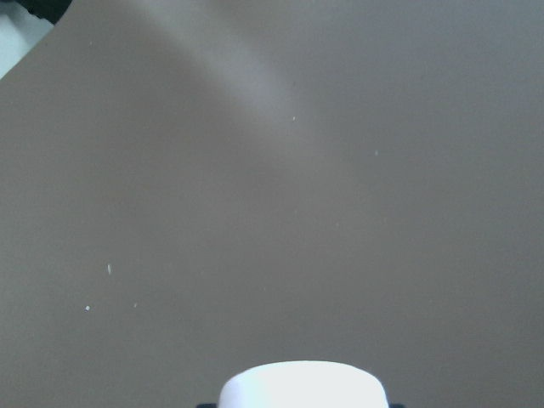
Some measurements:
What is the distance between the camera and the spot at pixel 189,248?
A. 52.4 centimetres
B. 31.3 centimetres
B
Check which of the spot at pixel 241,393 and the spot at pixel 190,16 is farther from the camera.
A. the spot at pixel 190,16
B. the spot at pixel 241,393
A
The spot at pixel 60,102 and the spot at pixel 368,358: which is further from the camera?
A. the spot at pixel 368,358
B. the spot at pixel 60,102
B
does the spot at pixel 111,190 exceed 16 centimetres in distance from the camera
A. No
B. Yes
B
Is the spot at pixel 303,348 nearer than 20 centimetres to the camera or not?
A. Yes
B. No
B
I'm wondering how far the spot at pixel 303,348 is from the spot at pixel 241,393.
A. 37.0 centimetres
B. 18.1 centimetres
B
